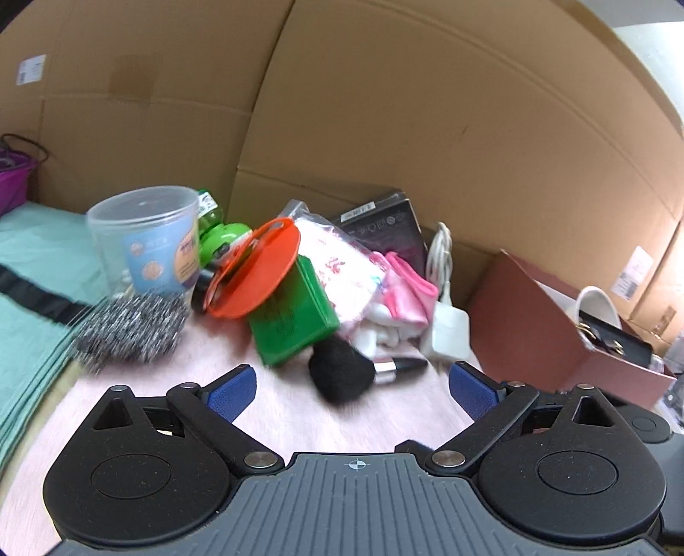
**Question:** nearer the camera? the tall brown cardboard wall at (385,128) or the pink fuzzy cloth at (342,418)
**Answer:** the pink fuzzy cloth

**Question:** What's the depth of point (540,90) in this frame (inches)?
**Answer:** 10.2 inches

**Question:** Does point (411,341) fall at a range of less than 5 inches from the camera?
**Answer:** no

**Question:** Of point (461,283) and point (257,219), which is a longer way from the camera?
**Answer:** point (461,283)

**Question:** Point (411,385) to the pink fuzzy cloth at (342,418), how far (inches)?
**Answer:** 3.0 inches

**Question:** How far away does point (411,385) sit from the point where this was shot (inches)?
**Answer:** 10.0 inches

